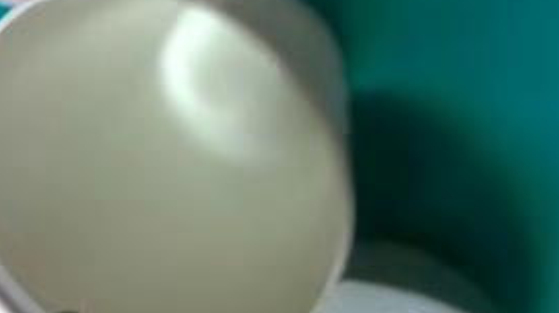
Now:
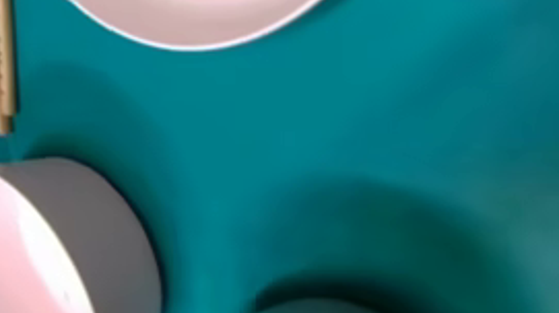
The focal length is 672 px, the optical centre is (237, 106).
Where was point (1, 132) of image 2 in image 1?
out of view
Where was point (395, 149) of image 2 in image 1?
[370, 74]
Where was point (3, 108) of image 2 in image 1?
out of view
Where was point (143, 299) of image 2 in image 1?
out of view
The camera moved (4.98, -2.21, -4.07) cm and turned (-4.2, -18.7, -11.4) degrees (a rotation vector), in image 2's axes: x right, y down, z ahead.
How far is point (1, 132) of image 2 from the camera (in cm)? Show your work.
In image 1: out of view, so can't triangulate
Depth by eye ~ 33.0 cm
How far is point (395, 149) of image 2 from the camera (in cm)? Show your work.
In image 1: (370, 74)
Lens distortion: small
Corrected for the turn = (370, 74) rotated by (4.2, 18.7, 11.4) degrees = (633, 71)
Parallax in x = 633 - 395 = 238 px
Pixels from centre = 633 - 237 = 396 px
Depth = (focal length * move right - pixels from centre * move ahead) / parallax = (672 * 4.98 - 396 * (-4.07)) / 238 = (3346.56 - (-1611.72)) / 238 = 4958.28 / 238 = 20.8 cm
